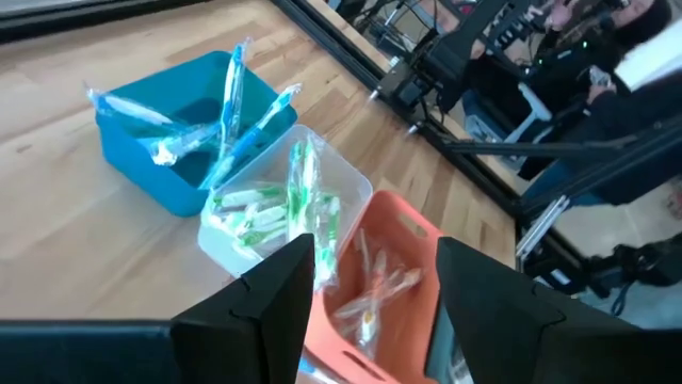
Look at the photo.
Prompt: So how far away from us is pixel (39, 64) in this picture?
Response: 34.8 cm

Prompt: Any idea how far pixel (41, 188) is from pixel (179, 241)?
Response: 11.9 cm

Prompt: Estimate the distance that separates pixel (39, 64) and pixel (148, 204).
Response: 18.6 cm

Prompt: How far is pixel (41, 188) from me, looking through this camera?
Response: 29.1 cm

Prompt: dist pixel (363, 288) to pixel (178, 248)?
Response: 20.8 cm

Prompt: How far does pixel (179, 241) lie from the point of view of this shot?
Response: 33.3 cm

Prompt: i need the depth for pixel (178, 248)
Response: 32.9 cm

